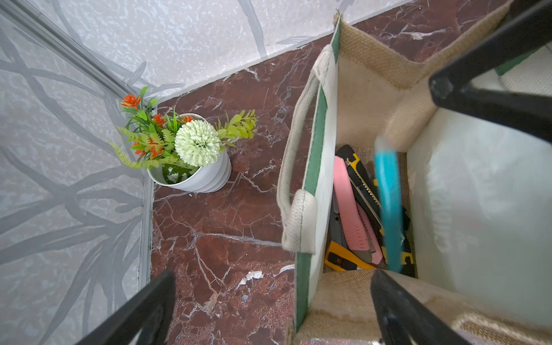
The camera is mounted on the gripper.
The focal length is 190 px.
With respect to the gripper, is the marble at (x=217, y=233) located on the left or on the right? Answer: left
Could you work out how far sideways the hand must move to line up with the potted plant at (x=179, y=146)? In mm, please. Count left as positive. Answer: 133
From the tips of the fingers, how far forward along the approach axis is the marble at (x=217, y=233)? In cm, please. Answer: 23.1
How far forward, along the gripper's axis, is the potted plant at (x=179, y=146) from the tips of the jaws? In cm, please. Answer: 19.3
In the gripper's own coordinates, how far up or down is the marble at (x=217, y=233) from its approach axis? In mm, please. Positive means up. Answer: -190
